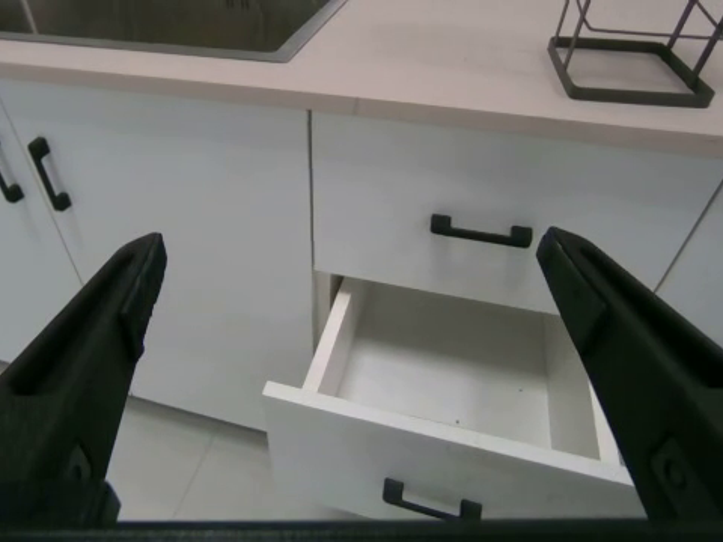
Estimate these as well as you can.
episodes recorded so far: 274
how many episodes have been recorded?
274 episodes have been recorded so far.
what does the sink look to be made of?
metal, likely stainless steel
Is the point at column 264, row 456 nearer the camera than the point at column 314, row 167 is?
Nope.
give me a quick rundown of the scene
A kitchen counter with a light pinkish top sits over white cabinets and drawers with black handles. Part of a sink shows at the top left and a dark wire-frame stand is at the top right. The lower drawer is pulled out and looks basically empty, with dark gripper fingers on both sides of the view.
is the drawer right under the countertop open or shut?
shut
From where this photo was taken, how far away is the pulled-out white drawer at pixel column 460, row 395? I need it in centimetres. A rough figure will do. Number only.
68
